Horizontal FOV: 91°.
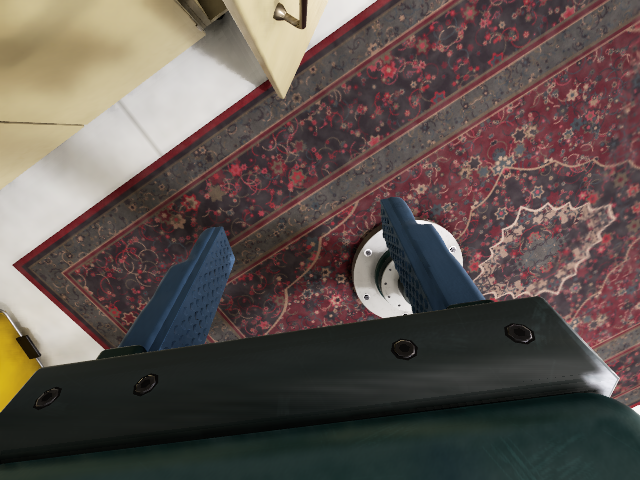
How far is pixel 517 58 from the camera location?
2.988ft

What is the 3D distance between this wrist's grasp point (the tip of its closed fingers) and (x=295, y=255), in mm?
919

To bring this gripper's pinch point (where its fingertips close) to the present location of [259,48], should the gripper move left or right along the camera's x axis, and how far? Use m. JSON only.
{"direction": "left", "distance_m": 0.055}

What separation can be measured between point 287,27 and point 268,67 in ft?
0.183

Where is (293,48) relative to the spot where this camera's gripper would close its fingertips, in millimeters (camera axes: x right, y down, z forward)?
(-39, -334, 401)

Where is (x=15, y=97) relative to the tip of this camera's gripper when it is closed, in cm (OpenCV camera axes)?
(-51.1, -23.8, 38.0)

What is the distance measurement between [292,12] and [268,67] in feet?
0.233

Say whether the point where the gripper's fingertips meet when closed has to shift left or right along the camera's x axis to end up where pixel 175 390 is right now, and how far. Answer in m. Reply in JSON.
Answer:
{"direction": "left", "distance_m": 0.020}

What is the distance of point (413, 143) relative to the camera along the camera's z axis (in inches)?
38.20

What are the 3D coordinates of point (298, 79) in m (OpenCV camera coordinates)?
(-0.061, -0.458, 0.894)

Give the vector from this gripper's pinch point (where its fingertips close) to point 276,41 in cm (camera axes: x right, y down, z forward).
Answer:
(-4.6, -24.0, 23.4)

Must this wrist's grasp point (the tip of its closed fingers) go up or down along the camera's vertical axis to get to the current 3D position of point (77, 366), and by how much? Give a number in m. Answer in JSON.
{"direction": "down", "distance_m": 0.032}

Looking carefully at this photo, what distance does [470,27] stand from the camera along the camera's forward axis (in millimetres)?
878

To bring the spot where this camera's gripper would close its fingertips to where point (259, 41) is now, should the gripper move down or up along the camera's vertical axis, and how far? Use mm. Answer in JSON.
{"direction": "up", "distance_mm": 191}

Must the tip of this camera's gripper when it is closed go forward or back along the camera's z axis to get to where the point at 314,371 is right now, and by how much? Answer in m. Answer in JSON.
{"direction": "back", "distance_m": 0.095}

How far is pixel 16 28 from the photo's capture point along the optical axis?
41.0cm

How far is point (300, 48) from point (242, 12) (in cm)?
48.1

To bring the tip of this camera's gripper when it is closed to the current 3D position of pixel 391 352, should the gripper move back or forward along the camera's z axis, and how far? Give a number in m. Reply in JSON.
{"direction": "back", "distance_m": 0.095}

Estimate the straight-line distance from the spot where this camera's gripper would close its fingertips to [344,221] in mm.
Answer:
892

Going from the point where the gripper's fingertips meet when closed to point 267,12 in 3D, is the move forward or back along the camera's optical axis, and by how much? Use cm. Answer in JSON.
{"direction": "forward", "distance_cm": 13.6}
